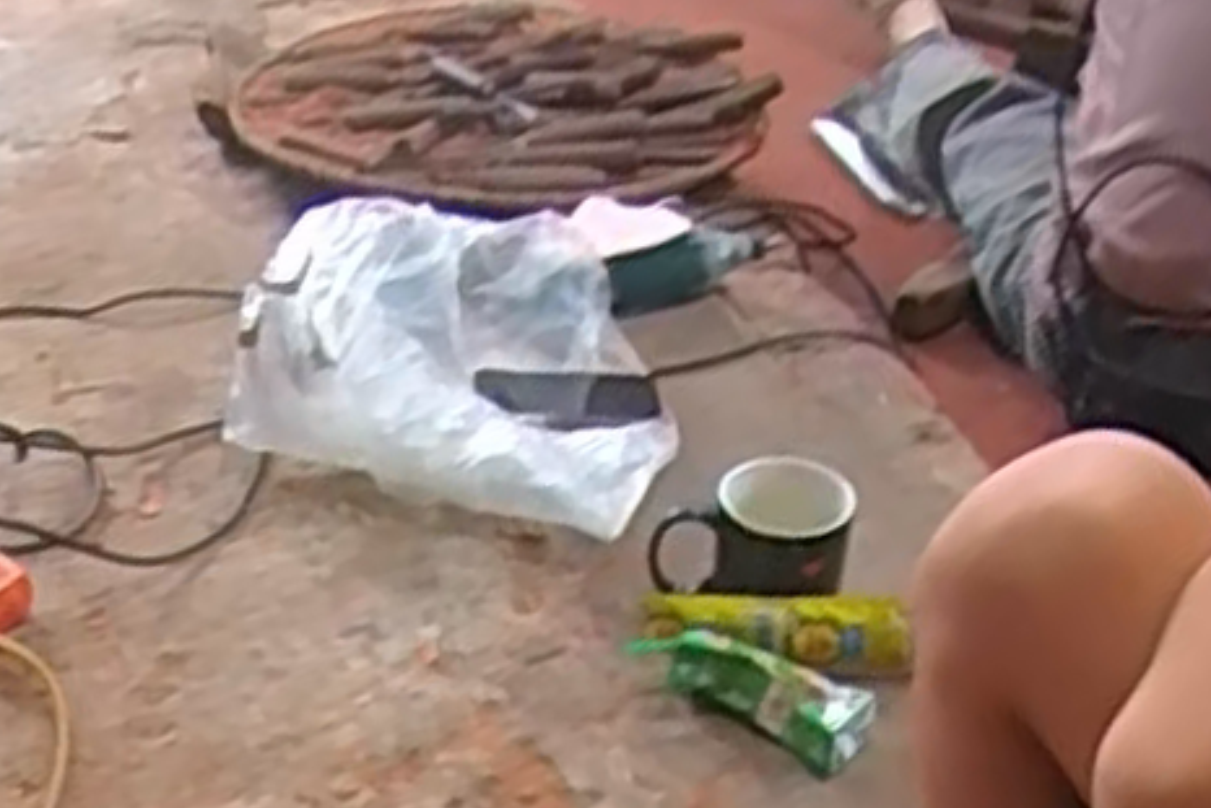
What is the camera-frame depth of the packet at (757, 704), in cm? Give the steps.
Edges: (632, 647), (866, 740)
Physical size across the view: about 15.1 cm
Apparent size = sqrt((866 - 632)^2 + (740 - 647)^2) = 252 px
Focal length: about 1700 px
Depth = focal length * physical size / apparent size = 1700 * 15.1 / 252 = 101.9 cm
